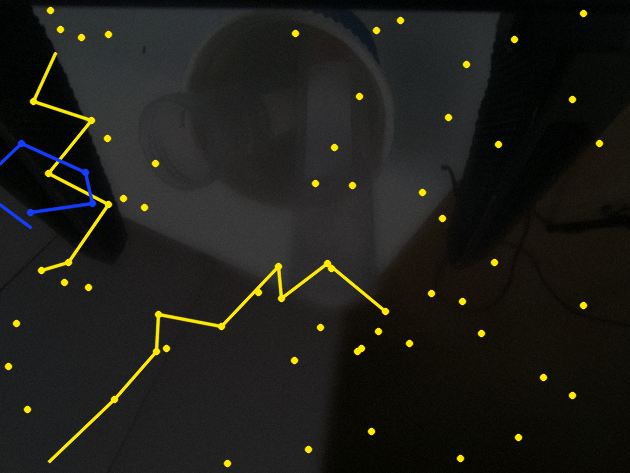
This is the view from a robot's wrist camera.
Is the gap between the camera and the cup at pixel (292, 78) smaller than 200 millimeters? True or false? True.
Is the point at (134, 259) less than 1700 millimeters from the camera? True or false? True.
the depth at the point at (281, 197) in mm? ~170 millimeters.
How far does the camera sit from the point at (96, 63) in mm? ~245 millimeters.
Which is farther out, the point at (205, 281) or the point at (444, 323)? The point at (444, 323).
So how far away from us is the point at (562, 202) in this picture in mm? ~1034 millimeters.
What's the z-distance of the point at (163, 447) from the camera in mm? ~832 millimeters.
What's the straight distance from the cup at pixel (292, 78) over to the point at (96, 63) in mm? ~155 millimeters.
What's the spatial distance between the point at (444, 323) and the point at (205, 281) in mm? ~780 millimeters.
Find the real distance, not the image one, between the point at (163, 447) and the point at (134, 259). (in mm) ~508 millimeters.
